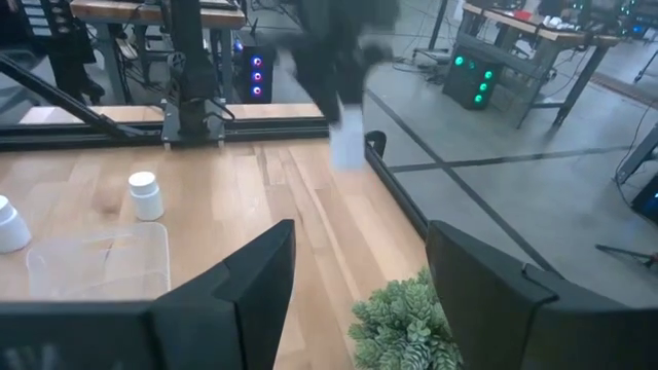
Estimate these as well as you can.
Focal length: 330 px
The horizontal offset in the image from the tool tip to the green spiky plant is 5.8 cm right.
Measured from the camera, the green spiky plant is 30.9 cm away.
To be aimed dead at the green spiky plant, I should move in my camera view down.
